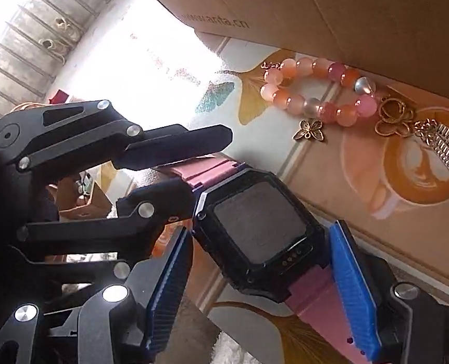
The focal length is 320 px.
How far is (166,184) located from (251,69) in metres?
0.093

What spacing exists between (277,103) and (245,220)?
7.2 cm

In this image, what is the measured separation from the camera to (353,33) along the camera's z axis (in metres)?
0.120

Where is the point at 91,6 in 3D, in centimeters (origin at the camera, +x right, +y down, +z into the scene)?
(-105.7, -130.8, 203.8)

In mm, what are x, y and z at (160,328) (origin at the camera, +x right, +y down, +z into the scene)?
(-17, 38, 76)

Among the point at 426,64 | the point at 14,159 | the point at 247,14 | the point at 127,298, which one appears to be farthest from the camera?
the point at 247,14

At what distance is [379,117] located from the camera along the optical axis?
12.9cm

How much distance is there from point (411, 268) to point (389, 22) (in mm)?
94

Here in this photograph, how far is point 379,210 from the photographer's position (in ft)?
0.384

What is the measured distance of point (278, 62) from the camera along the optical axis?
0.575 ft

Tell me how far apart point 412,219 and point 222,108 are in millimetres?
126

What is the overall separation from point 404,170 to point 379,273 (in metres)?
0.053

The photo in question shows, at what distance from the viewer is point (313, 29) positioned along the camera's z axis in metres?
0.137

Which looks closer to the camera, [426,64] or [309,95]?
[426,64]

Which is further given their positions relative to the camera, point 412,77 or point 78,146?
point 78,146

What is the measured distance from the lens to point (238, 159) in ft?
0.553

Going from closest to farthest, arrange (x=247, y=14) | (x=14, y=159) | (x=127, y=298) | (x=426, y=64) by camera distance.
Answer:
(x=127, y=298), (x=426, y=64), (x=14, y=159), (x=247, y=14)

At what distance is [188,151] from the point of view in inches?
6.35

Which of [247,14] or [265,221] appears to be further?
[247,14]

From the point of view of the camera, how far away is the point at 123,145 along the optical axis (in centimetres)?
15.6

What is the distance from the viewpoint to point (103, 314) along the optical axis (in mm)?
69

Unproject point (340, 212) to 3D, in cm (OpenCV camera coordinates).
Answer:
(4.8, 1.3, 12.7)

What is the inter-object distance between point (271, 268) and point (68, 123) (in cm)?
12.9
